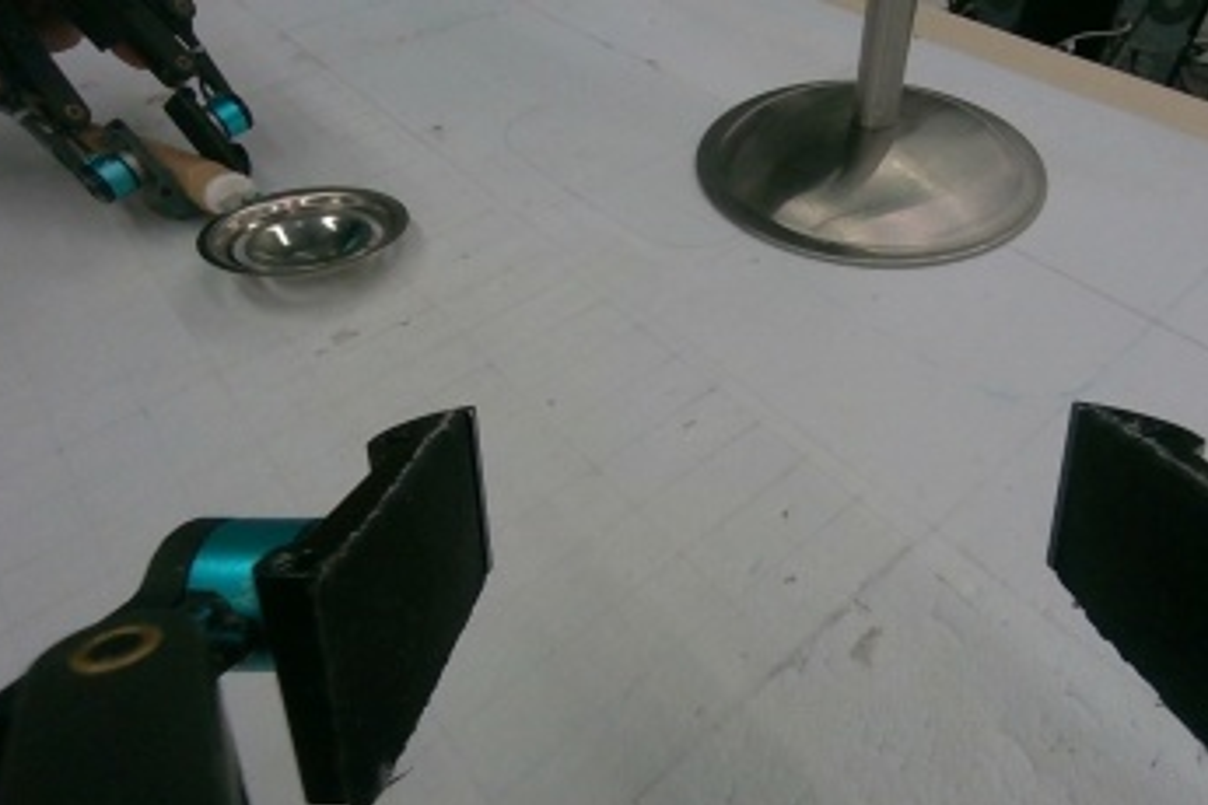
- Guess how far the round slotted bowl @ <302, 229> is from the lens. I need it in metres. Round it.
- 0.29 metres
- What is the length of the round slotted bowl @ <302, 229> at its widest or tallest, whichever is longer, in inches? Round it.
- 3 inches
